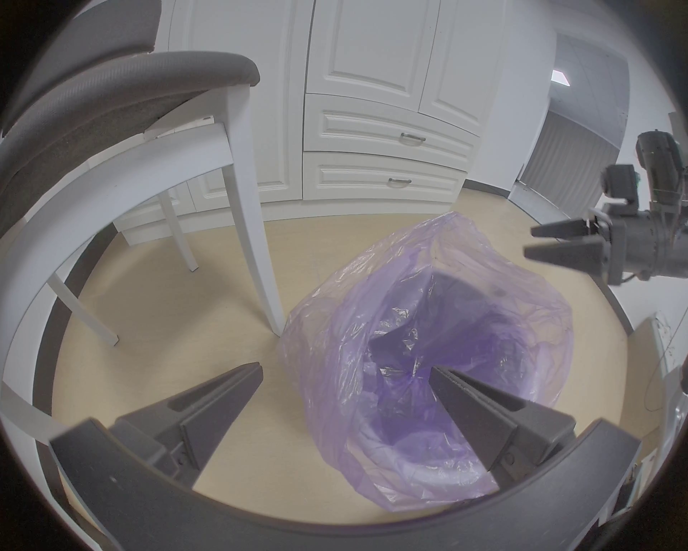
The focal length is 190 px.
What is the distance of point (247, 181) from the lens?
156 mm

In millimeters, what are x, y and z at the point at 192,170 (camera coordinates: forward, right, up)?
(106, -117, 81)

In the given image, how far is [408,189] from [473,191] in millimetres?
1317

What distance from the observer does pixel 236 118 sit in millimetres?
112

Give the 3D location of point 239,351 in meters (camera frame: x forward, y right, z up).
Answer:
(0.349, -0.224, -0.162)

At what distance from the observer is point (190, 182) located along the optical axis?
46.7 centimetres

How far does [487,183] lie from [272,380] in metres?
2.28

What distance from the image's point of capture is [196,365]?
0.31 meters

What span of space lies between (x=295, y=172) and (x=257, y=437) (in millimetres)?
721

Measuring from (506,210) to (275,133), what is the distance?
77.05 inches

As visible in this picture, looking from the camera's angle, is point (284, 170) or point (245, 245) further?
point (284, 170)

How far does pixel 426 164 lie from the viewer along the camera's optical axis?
66.9 cm

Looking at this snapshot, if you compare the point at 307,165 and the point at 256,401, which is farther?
the point at 307,165

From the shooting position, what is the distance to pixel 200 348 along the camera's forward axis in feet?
1.10

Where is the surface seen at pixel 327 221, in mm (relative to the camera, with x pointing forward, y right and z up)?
(733, -66, 223)

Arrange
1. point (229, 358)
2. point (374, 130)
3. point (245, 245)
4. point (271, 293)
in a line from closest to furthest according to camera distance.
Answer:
point (245, 245) → point (271, 293) → point (229, 358) → point (374, 130)

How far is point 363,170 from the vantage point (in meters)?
0.64

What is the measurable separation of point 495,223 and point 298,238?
1287mm

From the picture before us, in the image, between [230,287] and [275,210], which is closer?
[230,287]

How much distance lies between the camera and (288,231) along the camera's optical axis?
2.159 feet

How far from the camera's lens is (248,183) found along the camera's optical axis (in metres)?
0.16

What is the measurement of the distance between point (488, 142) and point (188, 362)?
2.23 m

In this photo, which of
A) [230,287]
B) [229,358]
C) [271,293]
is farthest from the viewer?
[230,287]
